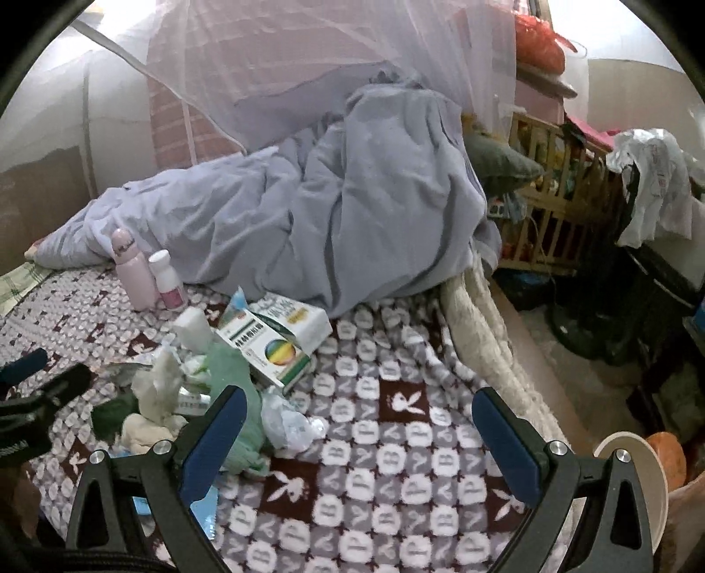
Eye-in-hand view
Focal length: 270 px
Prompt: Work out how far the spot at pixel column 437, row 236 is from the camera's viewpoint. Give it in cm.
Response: About 30.8 centimetres

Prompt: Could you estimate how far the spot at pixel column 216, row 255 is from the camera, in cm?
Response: About 36.5 centimetres

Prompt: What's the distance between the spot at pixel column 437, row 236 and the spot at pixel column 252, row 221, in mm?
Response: About 248 millimetres

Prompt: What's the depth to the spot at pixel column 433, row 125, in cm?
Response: About 29.5 centimetres

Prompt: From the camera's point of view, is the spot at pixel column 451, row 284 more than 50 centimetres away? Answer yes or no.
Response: No

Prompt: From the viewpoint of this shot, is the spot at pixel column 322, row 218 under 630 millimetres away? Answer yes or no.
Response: Yes

